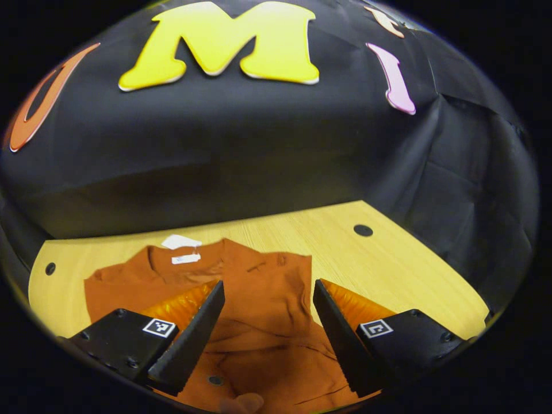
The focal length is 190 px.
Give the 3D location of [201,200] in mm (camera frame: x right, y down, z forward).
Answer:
(-147, -14, 342)

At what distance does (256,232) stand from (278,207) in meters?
0.088

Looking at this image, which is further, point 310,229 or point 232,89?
point 310,229

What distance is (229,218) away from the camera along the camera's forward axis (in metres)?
0.400

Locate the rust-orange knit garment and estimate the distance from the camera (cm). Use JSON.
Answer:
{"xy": [264, 305], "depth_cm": 23.0}

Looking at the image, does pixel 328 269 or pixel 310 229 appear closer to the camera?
pixel 328 269

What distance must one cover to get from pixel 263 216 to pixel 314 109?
0.295 m

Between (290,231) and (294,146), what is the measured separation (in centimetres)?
20.9

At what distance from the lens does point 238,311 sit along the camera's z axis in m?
0.213

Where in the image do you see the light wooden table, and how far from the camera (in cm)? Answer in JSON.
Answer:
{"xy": [413, 270], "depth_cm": 29.1}

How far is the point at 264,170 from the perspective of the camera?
0.349 m

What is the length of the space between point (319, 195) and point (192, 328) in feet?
1.426

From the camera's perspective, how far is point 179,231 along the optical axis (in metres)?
0.374

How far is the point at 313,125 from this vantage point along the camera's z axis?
319 mm

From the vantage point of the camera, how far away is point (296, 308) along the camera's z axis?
0.229m

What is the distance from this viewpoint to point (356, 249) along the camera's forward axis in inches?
14.22

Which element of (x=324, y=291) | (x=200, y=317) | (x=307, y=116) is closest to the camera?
(x=200, y=317)

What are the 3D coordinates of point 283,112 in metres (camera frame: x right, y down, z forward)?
(0.013, -0.191, 0.287)

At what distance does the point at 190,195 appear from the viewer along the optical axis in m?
0.327
